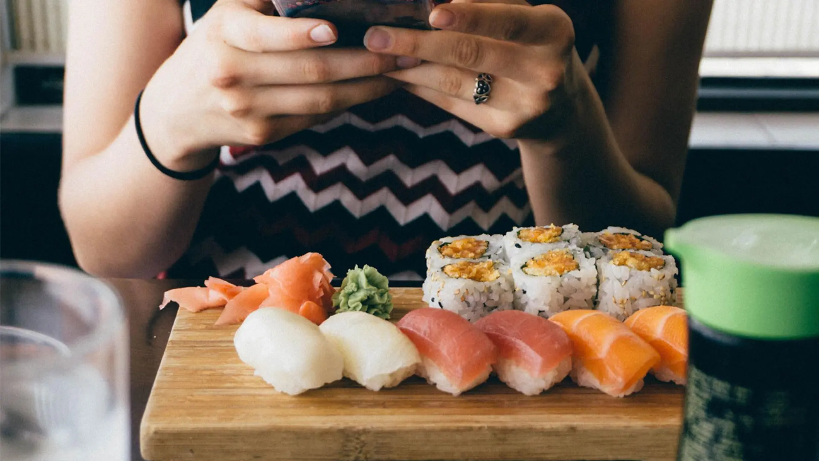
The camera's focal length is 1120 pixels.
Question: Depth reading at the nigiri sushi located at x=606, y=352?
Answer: Around 57.5 cm

